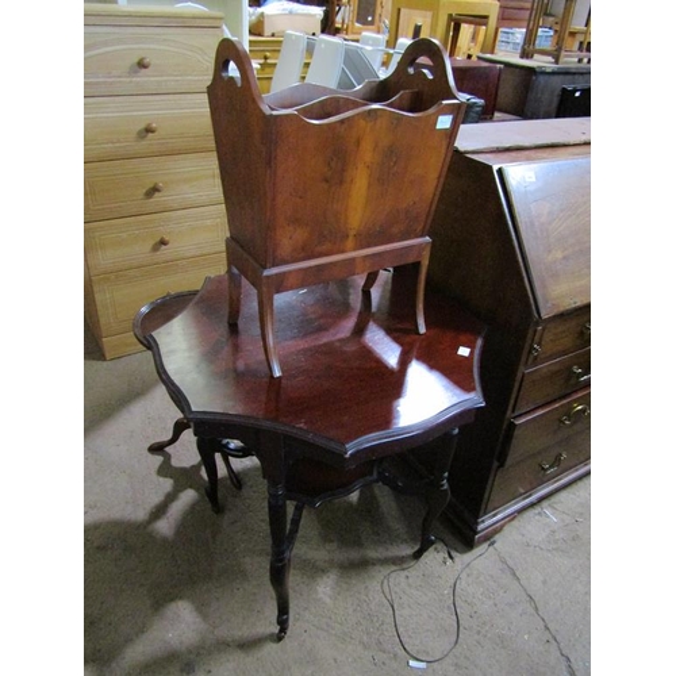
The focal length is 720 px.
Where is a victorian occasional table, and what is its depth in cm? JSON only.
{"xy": [318, 394], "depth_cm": 146.7}
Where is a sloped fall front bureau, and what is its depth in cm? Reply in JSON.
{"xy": [522, 312], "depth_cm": 166.7}
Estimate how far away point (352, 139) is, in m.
1.347
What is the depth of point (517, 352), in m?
1.703
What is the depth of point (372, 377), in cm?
152.4
